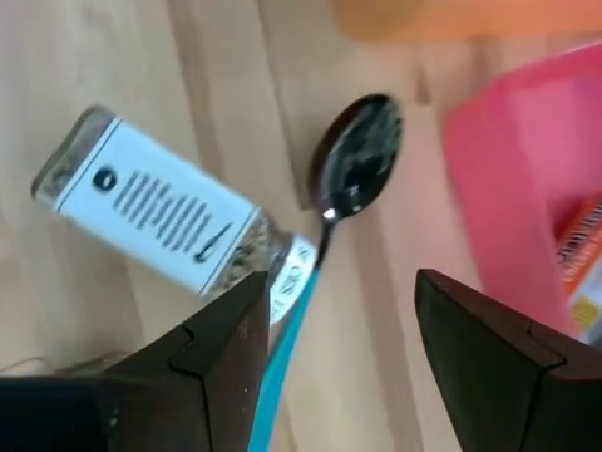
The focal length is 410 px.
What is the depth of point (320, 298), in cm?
22.0
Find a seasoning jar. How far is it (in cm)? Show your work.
Pixel: (137, 196)
Endpoints: (59, 147), (297, 296)
Span in pixels = √((297 − 59)² + (296 − 147)²) = 281 px
Physical span ≈ 11.3 cm
Depth = focal length × physical span ÷ span in pixels = 410 × 11.3 ÷ 281 = 16.5 cm
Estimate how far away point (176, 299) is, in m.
0.20
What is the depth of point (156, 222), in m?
0.16
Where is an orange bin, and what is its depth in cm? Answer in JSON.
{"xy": [374, 19], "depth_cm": 21.7}
